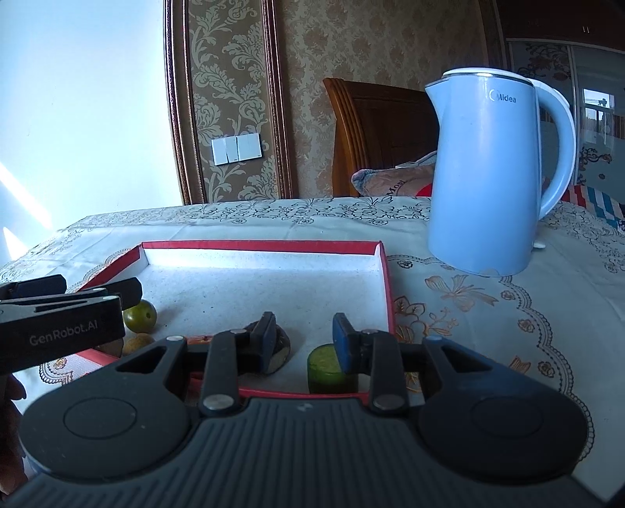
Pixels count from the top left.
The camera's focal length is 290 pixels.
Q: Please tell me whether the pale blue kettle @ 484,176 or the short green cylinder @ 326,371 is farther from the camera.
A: the pale blue kettle
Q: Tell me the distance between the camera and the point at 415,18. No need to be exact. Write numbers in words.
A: one hundred twenty-six centimetres
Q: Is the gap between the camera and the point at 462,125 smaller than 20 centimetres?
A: no
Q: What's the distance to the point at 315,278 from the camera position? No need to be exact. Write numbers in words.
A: thirty-one centimetres
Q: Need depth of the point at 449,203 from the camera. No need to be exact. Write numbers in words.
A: thirty centimetres
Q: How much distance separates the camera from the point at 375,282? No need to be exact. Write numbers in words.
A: twenty-nine centimetres
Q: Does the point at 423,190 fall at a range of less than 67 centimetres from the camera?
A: no
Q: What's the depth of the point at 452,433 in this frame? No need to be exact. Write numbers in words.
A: four centimetres
